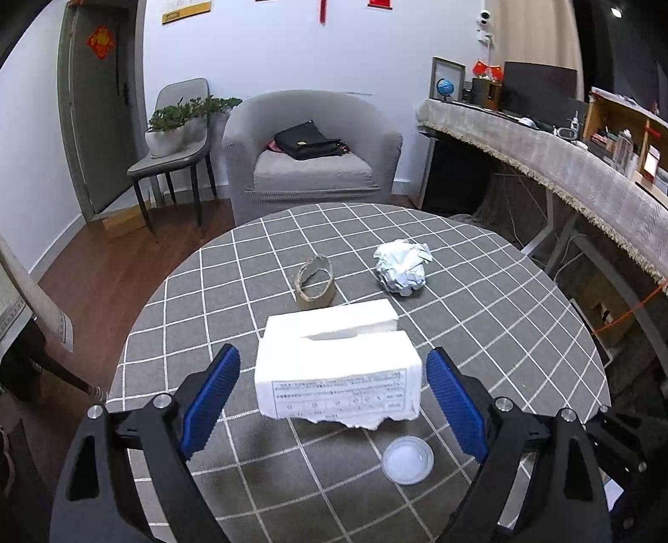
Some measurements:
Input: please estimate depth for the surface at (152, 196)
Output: 148.5 cm
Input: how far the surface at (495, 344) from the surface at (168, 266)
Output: 124.8 cm
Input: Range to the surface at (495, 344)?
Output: 19.4 cm
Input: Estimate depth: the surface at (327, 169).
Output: 99.0 cm
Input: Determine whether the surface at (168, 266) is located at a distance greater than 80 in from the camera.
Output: No
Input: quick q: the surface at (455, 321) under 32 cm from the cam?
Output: Yes
